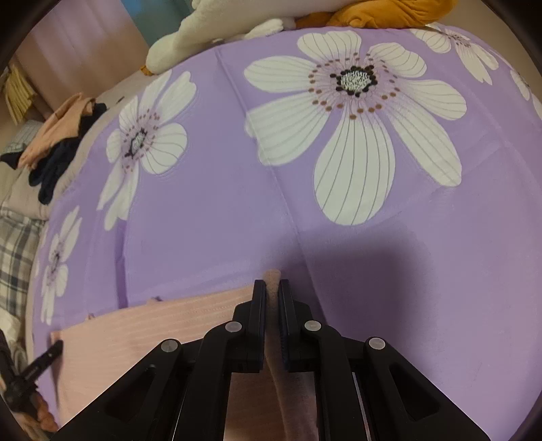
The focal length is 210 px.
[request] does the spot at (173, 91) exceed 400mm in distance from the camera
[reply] No.
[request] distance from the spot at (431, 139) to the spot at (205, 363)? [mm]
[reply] 187
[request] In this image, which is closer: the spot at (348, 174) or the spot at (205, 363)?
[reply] spot at (205, 363)
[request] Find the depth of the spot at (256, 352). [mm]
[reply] 66
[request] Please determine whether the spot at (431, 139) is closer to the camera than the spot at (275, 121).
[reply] Yes.
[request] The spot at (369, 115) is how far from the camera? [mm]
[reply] 133
